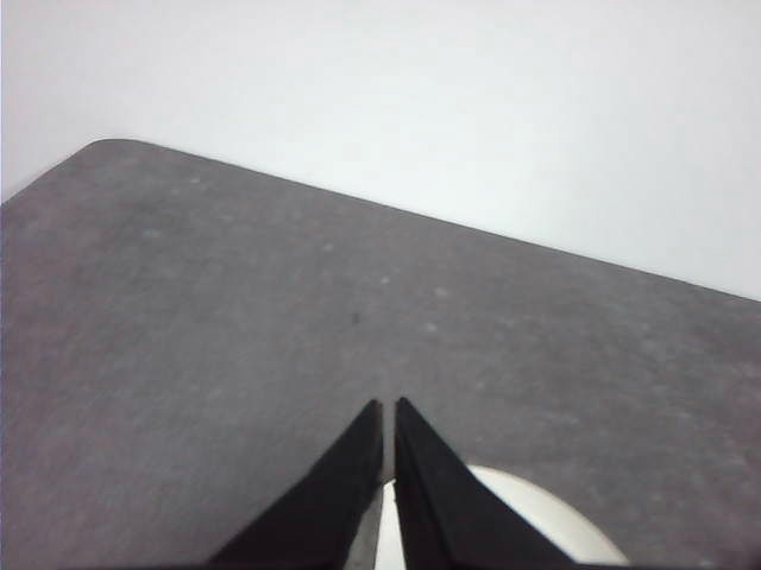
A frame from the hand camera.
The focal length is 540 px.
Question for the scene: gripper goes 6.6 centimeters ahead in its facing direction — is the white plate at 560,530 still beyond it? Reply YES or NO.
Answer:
YES.
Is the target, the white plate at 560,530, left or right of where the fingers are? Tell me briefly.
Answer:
The white plate at 560,530 lies to the gripper's right.
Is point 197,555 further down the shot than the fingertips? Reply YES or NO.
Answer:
YES.
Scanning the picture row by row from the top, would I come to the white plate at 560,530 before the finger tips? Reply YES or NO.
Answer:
NO.
